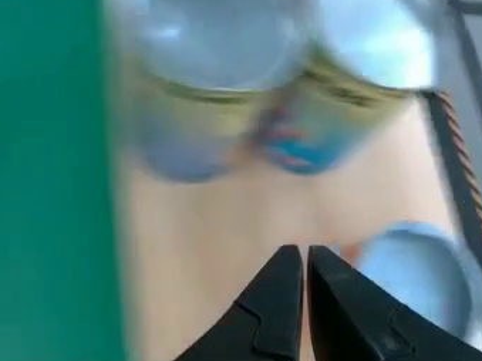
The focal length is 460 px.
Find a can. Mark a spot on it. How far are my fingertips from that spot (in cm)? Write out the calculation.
Where the fingertips would meet: at (311, 269), depth ≈ 10.9 cm
Can: at (371, 10), depth ≈ 18.9 cm
Ahead = object depth − fingertip depth = 18.9 − 10.9 = 8.0 cm
Right of the fingertips ≈ 3.3 cm
Down from the fingertips ≈ -9.2 cm
Straight-line distance = √(ahead² + right² + down²) = √(8.0² + 3.3² + (-9.2)²) = 12.6 cm
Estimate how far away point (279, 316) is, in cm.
7.1
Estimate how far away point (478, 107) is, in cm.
165.6
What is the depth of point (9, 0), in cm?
40.4
